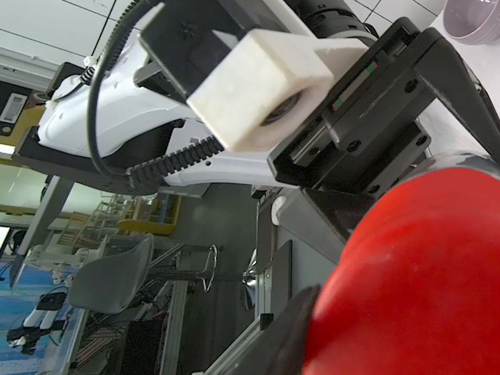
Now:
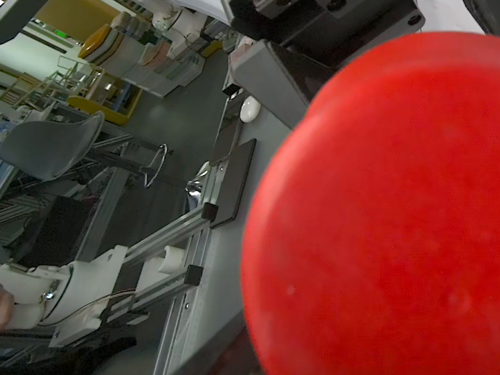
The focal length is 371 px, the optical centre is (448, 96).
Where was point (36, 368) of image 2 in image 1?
out of view
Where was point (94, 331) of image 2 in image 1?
out of view
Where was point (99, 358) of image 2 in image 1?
out of view
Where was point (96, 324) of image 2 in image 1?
out of view
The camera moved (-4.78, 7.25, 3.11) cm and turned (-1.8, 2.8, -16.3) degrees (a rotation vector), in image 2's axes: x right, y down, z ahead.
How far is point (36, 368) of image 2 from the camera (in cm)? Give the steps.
Same point in image 1: out of view, so can't triangulate
Depth ≈ 72.4 cm
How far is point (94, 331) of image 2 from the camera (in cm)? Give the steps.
Same point in image 1: out of view, so can't triangulate
Depth ≈ 71.9 cm
